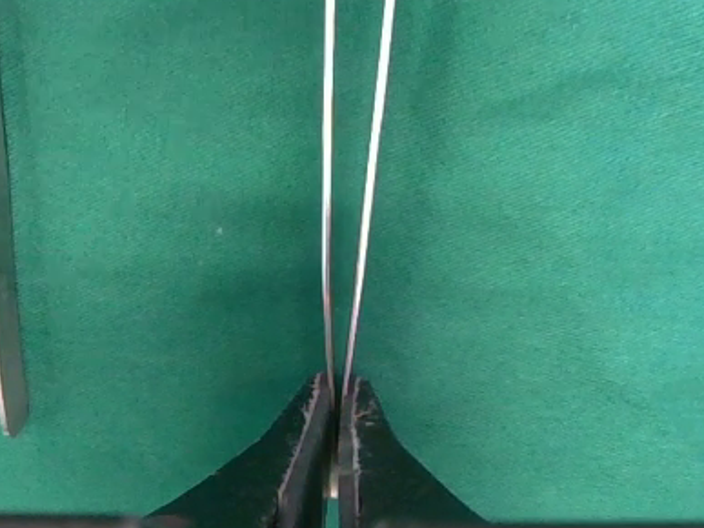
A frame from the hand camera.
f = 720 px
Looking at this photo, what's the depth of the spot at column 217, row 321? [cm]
From where the picture was taken, the spot at column 217, row 321 is about 14.6 cm away.
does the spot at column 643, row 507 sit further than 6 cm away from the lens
Yes
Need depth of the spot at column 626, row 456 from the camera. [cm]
The camera is separated from the spot at column 626, row 456 by 15.3 cm.
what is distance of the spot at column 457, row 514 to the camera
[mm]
The spot at column 457, row 514 appears at a camera distance of 78 mm.
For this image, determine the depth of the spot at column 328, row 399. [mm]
The spot at column 328, row 399 is at a depth of 130 mm.
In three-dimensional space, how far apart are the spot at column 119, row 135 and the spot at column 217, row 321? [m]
The 3D distance between the spot at column 119, row 135 and the spot at column 217, row 321 comes to 0.040 m.
